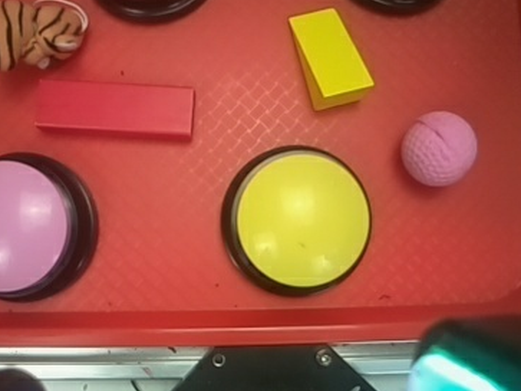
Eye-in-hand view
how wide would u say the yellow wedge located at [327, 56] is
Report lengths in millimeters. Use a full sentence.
A gripper closing on the yellow wedge located at [327, 56] needs an opening of about 33 millimeters.
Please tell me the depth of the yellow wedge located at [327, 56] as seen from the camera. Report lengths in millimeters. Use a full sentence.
The yellow wedge located at [327, 56] appears at a camera distance of 275 millimeters.
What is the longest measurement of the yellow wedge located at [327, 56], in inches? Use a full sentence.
At full length, the yellow wedge located at [327, 56] measures close to 2.4 inches.
